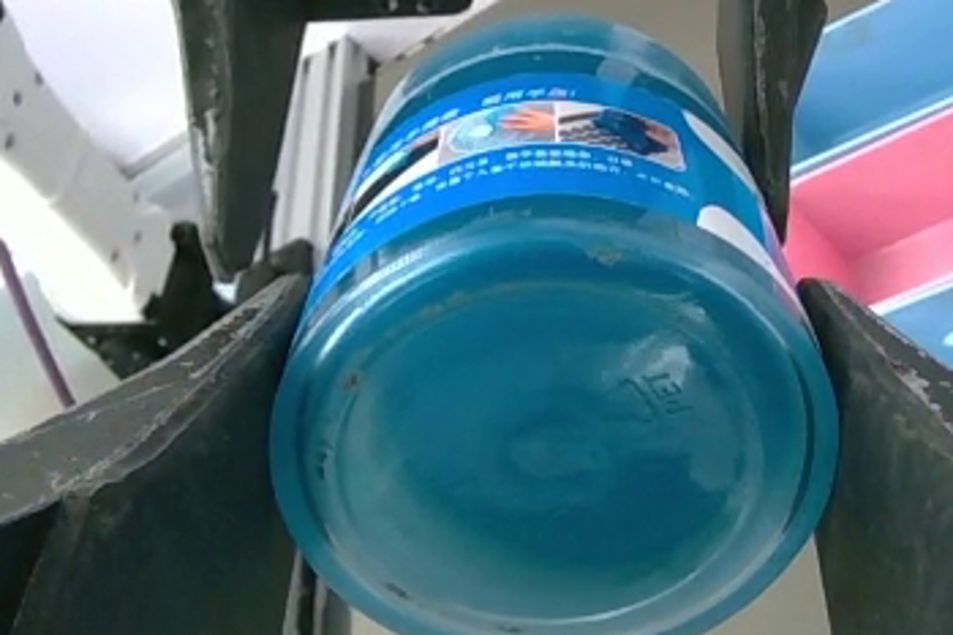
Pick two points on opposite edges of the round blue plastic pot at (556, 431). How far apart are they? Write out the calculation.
True size: about 5.9 cm
Edges: (273, 454), (778, 258)
Apparent size = sqrt((778 - 273)^2 + (454 - 258)^2) = 542 px
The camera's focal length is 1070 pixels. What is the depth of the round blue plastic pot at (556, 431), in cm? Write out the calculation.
Distance from the camera = focal length * true size / apparent size = 1070 * 5.9 / 542 = 11.6 cm
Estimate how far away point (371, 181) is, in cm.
13.5
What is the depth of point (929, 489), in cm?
9.0
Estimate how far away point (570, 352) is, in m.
0.112
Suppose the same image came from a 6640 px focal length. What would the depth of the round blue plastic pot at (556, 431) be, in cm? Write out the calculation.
Distance from the camera = focal length * true size / apparent size = 6640 * 5.9 / 542 = 72.3 cm
